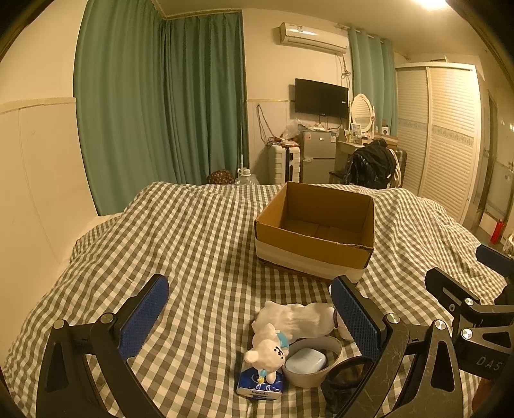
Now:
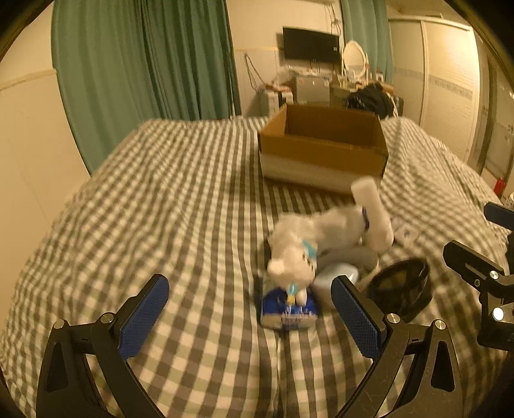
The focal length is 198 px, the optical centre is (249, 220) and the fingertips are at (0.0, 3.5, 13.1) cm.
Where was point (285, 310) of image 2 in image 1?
[256, 387]
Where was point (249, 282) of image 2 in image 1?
[232, 358]
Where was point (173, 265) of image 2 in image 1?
[171, 342]
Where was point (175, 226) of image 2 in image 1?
[174, 305]
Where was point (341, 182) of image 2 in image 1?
[327, 272]
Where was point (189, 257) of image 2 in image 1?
[184, 337]
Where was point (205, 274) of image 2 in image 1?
[196, 352]
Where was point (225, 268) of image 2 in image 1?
[213, 346]
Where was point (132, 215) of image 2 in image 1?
[136, 287]
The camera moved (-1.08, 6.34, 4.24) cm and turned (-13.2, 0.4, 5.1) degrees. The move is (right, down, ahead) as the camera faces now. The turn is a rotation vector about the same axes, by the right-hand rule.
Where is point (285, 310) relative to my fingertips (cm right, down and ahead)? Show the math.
Same point in image 1: (256, 387)
Lens distortion: too large to triangulate
Estimated depth ≈ 16.0 cm
Right of the camera ≈ 3.2 cm
Down from the camera ≈ 7.9 cm
Offset = (right, down, depth) − fingertips = (3.2, 7.9, 16.0) − (0.0, 3.5, 13.1) = (3.2, 4.4, 2.9) cm
Between the fingers? no
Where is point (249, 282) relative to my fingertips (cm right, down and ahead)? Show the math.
Same point in image 1: (232, 358)
Lens distortion: too large to triangulate
Estimated depth ≈ 21.3 cm
Right of the camera ≈ 0.0 cm
Down from the camera ≈ 6.9 cm
Offset = (right, down, depth) − fingertips = (0.0, 6.9, 21.3) − (0.0, 3.5, 13.1) = (0.0, 3.4, 8.2) cm
Between the fingers? no
